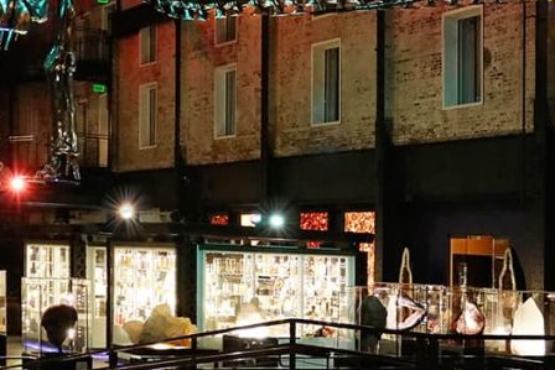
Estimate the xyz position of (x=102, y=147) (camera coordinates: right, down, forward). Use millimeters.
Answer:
(-4579, -970, 31466)

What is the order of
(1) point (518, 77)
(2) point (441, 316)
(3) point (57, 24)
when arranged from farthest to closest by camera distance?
(1) point (518, 77)
(2) point (441, 316)
(3) point (57, 24)

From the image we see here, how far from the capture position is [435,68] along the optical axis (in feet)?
65.3

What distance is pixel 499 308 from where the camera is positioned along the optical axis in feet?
48.8

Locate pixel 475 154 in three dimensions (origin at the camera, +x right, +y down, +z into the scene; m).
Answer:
(3.09, -0.49, 19.05)

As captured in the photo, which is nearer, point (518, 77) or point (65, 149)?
point (65, 149)

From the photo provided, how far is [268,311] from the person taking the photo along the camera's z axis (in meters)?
16.8

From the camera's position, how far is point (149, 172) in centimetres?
2907

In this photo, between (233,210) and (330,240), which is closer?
(330,240)

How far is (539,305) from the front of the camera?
14614mm

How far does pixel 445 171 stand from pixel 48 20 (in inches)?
384

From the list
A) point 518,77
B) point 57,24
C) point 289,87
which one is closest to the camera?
point 57,24

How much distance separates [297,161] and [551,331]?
379 inches

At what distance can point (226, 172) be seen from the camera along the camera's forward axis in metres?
26.0

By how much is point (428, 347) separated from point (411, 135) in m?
14.5

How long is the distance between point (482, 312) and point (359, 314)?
195 centimetres

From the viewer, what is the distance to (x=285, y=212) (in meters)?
23.9

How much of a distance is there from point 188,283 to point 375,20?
23.2ft

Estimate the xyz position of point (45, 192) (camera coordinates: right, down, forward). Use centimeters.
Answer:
(-335, 11, 1738)

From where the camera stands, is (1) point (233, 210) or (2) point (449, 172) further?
(1) point (233, 210)

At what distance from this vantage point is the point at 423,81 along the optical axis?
20.2 m

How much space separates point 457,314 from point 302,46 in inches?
376

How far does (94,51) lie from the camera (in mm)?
31462
